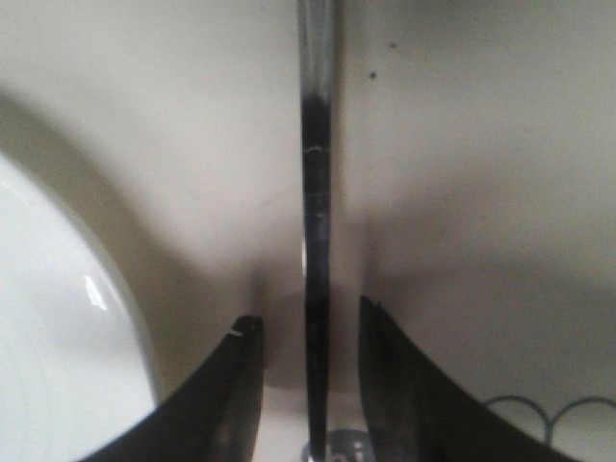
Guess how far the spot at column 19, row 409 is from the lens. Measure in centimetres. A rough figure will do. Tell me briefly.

Estimated at 14 cm.

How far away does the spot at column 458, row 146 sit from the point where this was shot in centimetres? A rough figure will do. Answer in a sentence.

Its depth is about 12 cm.

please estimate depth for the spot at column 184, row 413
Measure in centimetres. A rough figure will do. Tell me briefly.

Approximately 7 cm.

